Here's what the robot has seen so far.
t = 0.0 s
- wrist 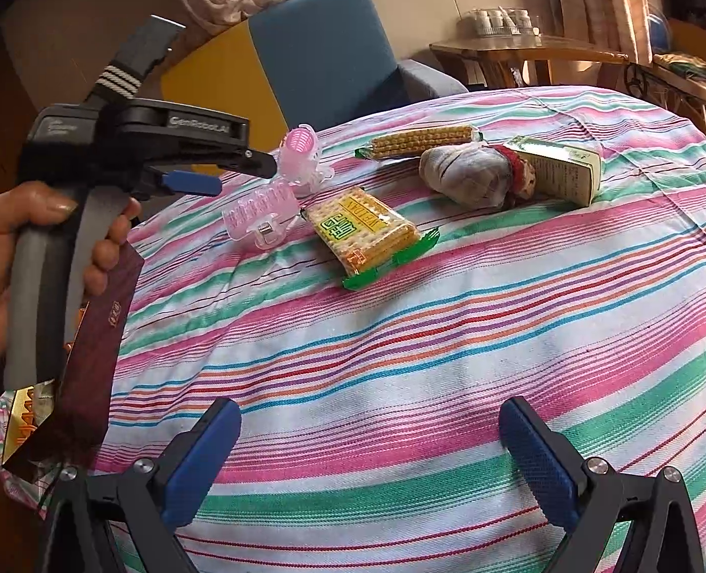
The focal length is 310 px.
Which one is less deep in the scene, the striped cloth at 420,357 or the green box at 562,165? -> striped cloth
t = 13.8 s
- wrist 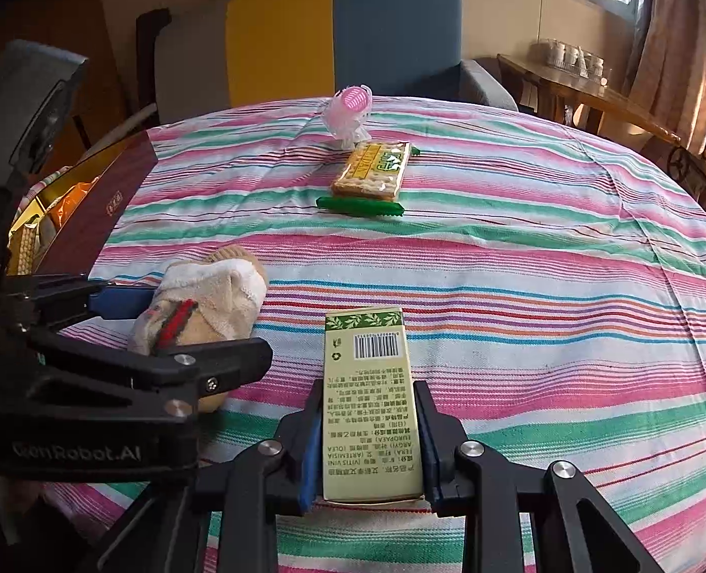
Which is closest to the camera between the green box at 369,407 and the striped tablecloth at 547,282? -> green box
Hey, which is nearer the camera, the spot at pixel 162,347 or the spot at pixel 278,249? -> spot at pixel 162,347
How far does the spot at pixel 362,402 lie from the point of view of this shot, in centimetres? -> 9.1
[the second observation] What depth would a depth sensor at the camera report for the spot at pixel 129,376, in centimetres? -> 7.0
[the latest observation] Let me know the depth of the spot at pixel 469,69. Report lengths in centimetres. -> 61.4
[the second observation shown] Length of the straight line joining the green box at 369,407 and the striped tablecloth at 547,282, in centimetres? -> 13.5
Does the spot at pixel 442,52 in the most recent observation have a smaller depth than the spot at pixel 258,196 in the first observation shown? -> nope
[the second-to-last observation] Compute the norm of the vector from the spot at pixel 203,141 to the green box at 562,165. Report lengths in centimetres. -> 20.8
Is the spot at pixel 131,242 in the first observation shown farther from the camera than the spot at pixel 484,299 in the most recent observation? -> yep
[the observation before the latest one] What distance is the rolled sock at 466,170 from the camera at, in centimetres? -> 17.0
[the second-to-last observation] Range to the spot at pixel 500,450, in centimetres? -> 9.3
